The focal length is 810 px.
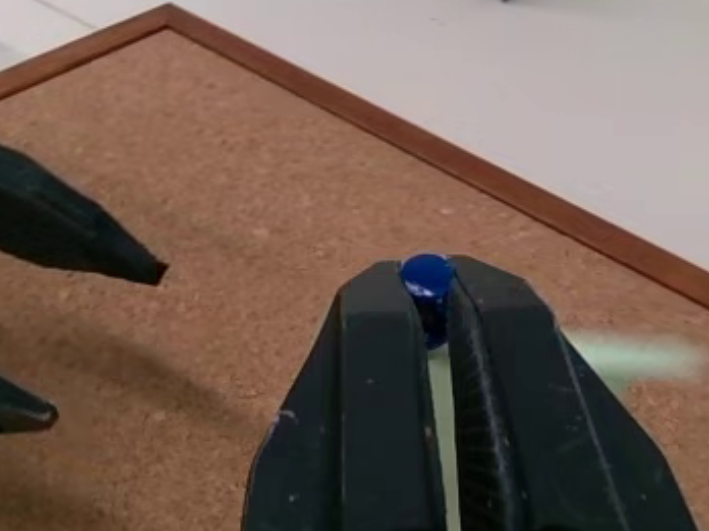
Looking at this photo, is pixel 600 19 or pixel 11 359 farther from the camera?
pixel 600 19

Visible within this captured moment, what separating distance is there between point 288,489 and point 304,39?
38.5 cm

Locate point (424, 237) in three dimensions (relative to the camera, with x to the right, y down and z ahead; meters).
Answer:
(0.027, -0.011, 0.304)

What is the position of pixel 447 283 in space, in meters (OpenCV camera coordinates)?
(0.011, 0.002, 0.095)

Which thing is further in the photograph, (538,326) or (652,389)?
(652,389)

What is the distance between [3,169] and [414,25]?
12.12 inches

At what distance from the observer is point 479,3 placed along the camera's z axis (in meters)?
0.474

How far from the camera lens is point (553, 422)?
6.7 centimetres

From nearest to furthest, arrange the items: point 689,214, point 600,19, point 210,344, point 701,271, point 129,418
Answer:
point 129,418 < point 210,344 < point 701,271 < point 689,214 < point 600,19

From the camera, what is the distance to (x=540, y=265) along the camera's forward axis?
11.77 inches

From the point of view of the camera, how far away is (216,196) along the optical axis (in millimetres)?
310

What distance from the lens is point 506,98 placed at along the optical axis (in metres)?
0.398

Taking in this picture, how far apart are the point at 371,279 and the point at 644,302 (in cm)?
22.2

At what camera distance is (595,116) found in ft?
1.295

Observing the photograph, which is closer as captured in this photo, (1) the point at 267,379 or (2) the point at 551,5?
(1) the point at 267,379

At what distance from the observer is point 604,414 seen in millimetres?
69

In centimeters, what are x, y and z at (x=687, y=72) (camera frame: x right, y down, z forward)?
(18.7, -10.8, 43.8)

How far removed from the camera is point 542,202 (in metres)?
0.323

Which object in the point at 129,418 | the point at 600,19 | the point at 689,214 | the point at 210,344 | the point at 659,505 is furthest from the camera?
the point at 600,19

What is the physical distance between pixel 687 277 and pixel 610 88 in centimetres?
15.4

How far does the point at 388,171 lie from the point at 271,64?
9.6 cm

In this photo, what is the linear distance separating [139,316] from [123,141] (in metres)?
0.100

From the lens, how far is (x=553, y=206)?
32.3 cm
